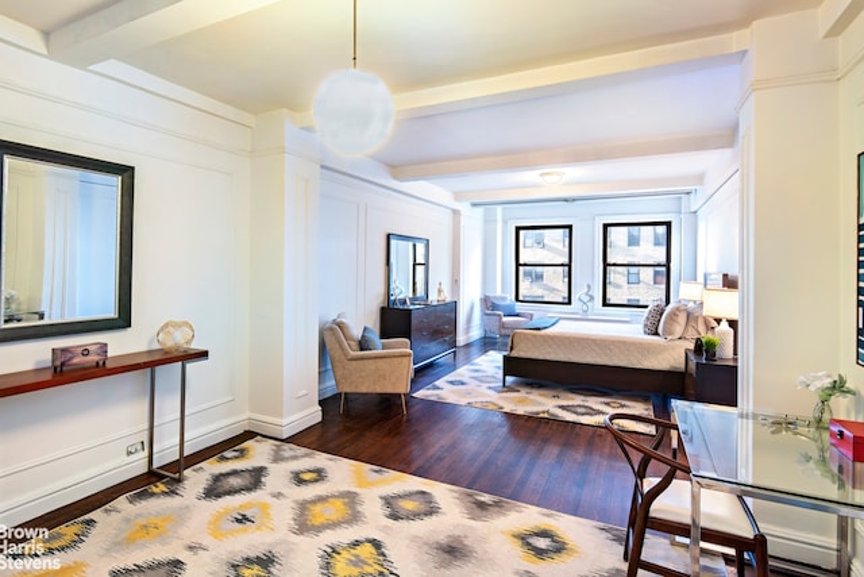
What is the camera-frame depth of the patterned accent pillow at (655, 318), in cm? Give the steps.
Edge pixels: (658, 302), (648, 335)
Real size across the view ≈ 41.7 cm
Size in pixels = √((658 - 648)² + (335 - 302)²) = 34 px
Focal length ≈ 430 px
Depth = focal length · real size / size in pixels = 430 · 41.7 / 34 = 527.4 cm
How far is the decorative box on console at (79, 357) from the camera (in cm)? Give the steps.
Edge pixels: (51, 360), (107, 353)
Real size across the view ≈ 32.1 cm
Size in pixels = √((107 - 51)² + (360 - 353)²) = 56 px
Depth = focal length · real size / size in pixels = 430 · 32.1 / 56 = 246.5 cm
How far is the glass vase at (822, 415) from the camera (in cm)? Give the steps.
Edge pixels: (822, 399), (822, 427)
Real size across the view ≈ 12.4 cm
Size in pixels = 427 - 399 = 28 px
Depth = focal length · real size / size in pixels = 430 · 12.4 / 28 = 190.4 cm
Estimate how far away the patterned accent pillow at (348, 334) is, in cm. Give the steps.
Edge pixels: (338, 318), (360, 350)
Real size across the view ≈ 39.7 cm
Size in pixels = √((360 - 338)² + (350 - 318)²) = 39 px
Depth = focal length · real size / size in pixels = 430 · 39.7 / 39 = 437.7 cm
